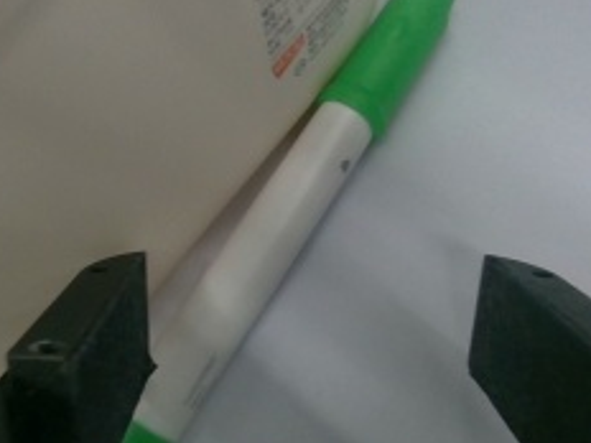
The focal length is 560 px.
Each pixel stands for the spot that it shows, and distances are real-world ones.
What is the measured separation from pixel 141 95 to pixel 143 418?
0.064 m

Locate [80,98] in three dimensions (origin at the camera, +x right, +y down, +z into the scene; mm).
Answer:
(-28, -16, 70)

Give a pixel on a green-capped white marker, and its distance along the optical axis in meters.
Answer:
(278, 212), 0.120 meters

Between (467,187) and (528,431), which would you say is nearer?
(528,431)

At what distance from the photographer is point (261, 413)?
0.380 feet

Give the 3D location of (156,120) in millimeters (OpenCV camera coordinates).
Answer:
(-22, -16, 86)

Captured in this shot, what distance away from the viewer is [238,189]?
126 mm

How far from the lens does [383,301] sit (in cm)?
12.3

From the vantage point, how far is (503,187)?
0.429 ft

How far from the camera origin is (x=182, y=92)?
87 millimetres

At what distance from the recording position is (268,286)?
0.120m

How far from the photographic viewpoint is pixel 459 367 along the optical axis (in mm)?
115

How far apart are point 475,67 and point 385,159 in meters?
0.034

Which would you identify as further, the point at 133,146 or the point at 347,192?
the point at 347,192

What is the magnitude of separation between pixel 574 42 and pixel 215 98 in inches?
3.91

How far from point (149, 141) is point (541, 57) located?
0.105 m

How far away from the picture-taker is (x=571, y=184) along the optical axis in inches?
5.08

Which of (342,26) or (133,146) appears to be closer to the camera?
(133,146)
